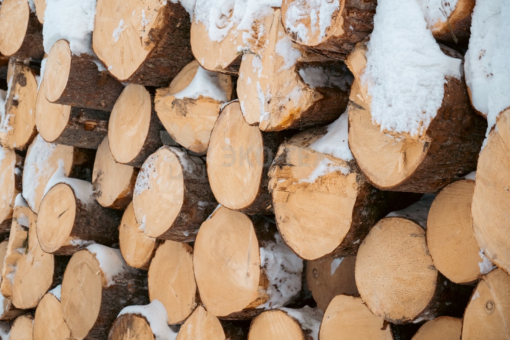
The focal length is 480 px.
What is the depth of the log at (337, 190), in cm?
98.2
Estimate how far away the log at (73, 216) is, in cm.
172.1
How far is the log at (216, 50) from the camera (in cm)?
117.8
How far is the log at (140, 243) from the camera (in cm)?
157.9
